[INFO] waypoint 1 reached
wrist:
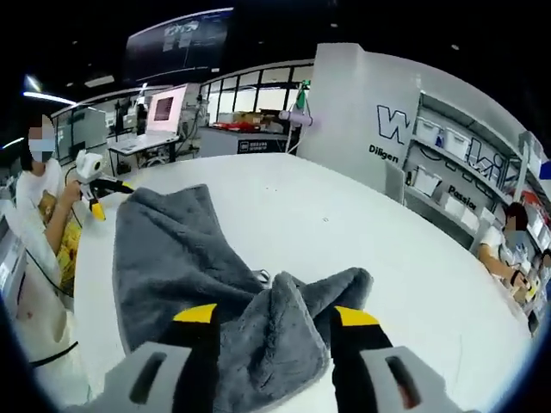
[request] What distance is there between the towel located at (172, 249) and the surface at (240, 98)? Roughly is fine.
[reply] 205 inches.
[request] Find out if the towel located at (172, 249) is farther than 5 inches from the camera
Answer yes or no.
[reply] Yes.
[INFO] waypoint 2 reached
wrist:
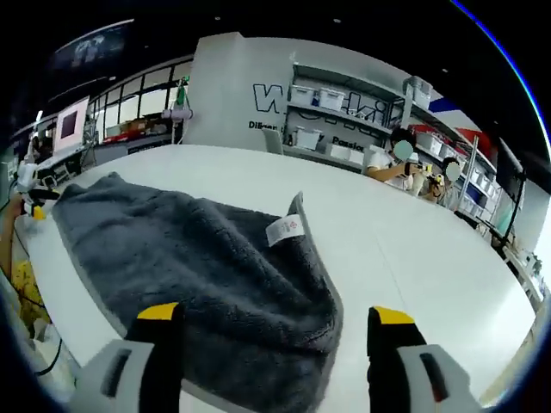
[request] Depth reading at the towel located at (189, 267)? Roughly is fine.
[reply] 7 inches.
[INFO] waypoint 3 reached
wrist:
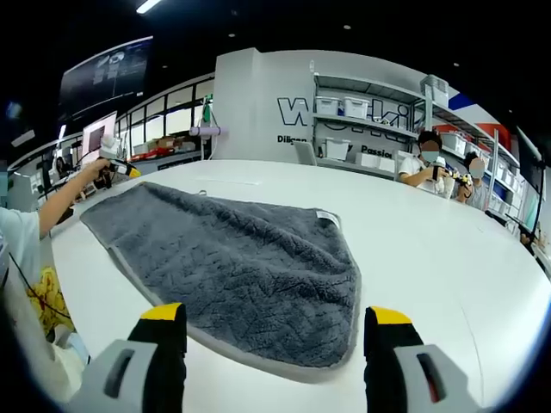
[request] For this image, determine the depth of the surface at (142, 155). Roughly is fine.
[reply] 76 inches.
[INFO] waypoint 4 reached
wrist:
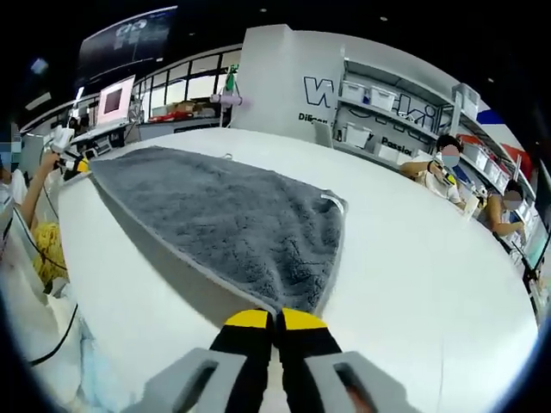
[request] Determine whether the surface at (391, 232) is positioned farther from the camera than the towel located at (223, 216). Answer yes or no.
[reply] Yes.
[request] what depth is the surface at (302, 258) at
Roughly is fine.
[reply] 6 inches.
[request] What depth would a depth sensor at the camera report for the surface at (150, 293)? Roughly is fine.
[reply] 5 inches.
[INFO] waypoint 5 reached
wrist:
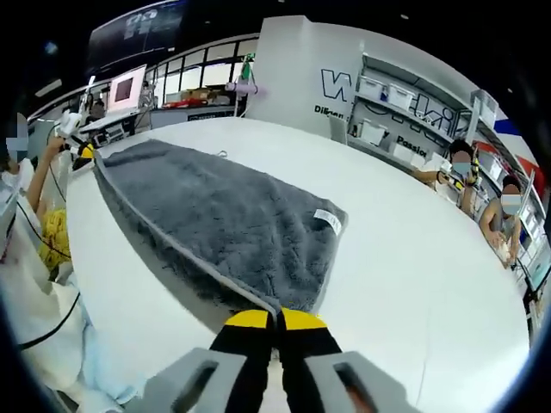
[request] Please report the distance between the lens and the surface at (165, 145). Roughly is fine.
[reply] 17 inches.
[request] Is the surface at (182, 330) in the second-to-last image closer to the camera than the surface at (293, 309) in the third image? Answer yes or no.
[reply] Yes.
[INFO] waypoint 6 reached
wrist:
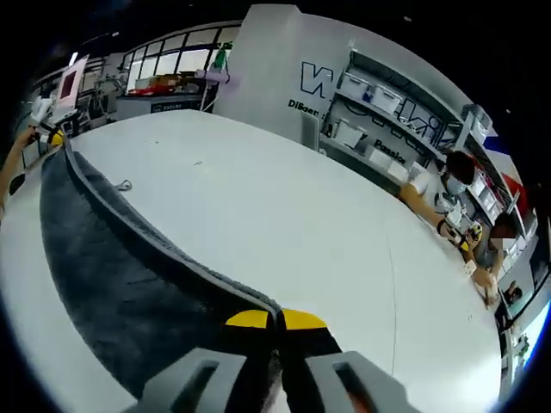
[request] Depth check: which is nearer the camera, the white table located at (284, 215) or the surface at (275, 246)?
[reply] The surface at (275, 246).
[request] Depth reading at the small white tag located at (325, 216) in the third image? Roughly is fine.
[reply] 11 inches.
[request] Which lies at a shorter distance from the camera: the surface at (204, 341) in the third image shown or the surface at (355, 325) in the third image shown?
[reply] The surface at (204, 341) in the third image shown.
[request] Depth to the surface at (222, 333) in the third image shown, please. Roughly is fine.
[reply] 5 inches.
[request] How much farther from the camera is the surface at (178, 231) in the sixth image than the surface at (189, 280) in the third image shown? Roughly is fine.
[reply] 2 inches.
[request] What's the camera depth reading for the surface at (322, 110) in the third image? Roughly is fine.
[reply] 71 inches.
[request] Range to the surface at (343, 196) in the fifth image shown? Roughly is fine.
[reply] 15 inches.
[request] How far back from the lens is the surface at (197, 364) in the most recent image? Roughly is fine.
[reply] 2 inches.
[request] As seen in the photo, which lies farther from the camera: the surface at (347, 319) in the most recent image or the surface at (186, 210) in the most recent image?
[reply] The surface at (186, 210) in the most recent image.
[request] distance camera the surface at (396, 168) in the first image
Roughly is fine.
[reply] 41 inches.
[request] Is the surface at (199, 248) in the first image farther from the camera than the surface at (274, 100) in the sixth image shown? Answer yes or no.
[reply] No.
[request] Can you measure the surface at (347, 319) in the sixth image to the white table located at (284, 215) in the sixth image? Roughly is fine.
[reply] 8 inches.
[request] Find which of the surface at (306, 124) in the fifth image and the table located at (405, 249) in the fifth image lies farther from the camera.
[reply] The surface at (306, 124) in the fifth image.
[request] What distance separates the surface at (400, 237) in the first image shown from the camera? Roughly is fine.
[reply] 19 inches.
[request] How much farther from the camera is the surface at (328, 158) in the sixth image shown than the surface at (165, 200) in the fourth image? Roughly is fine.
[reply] 23 inches.
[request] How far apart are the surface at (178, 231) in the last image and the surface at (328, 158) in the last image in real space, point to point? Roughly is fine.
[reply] 30 inches.
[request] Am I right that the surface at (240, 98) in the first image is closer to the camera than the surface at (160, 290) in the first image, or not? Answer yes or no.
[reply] No.
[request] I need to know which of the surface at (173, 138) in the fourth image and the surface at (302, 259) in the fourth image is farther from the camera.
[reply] The surface at (173, 138) in the fourth image.
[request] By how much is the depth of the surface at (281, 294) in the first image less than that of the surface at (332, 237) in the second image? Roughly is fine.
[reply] 5 inches.
